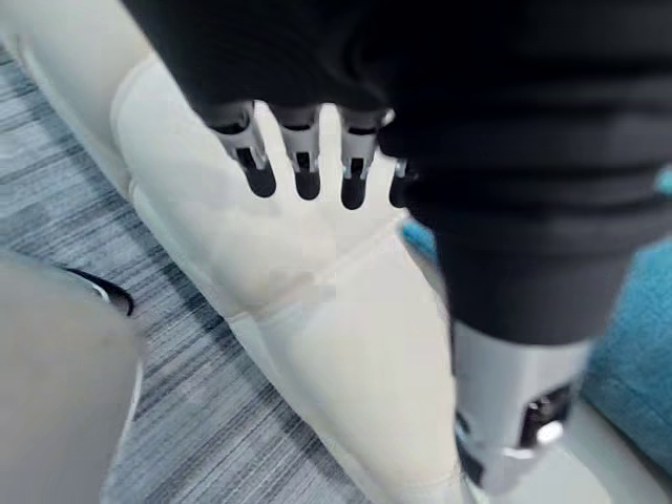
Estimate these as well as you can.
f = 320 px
Prompt: What's the camera's distance to the spot at pixel column 284, row 29? Tell me briefly.
Response: Somewhere near 5.6 cm.

Prompt: In terms of distance to the camera, which is greater: the spot at pixel column 578, row 336 or the spot at pixel column 215, row 373? Tell me briefly.
Response: I'd go with the spot at pixel column 215, row 373.

Prompt: From where this photo was taken, how far away is the spot at pixel column 250, row 138? Tell me briefly.
Response: 12.8 cm, roughly.

Prompt: Which is nearer in depth, the spot at pixel column 277, row 80 or the spot at pixel column 347, row 152? Tell me briefly.
Response: The spot at pixel column 277, row 80.

Prompt: Looking at this photo, what's the depth of the spot at pixel column 236, row 477? Tell me briefly.
Response: 54.0 cm.

